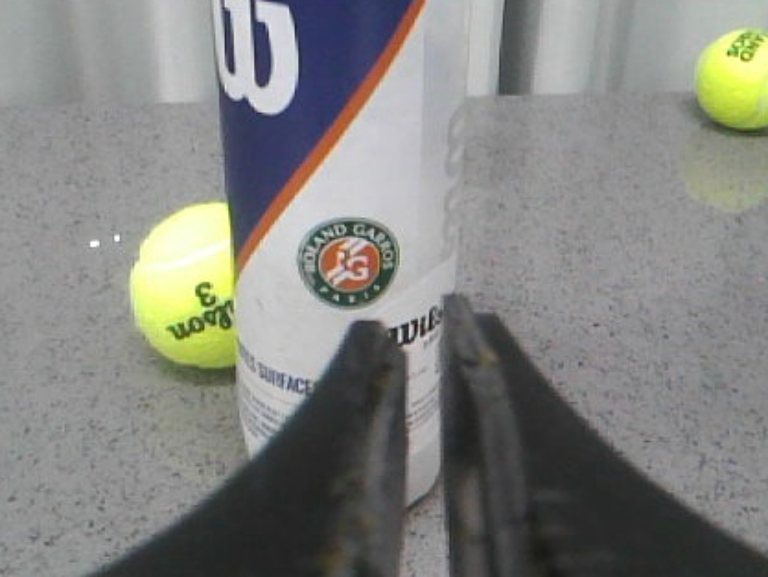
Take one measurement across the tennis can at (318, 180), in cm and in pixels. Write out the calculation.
Physical size: about 6.6 cm
Edges: (225, 174), (457, 189)
Size in the image = sqrt((457 - 225)^2 + (189 - 174)^2) = 232 px
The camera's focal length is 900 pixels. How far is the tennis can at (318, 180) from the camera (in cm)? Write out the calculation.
Distance = focal length * physical size / size in the image = 900 * 6.6 / 232 = 25.6 cm
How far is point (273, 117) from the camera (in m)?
0.23
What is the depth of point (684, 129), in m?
0.62
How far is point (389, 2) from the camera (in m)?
0.22
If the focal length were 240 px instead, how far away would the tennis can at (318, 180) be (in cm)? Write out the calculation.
Distance = focal length * physical size / size in the image = 240 * 6.6 / 232 = 6.8 cm
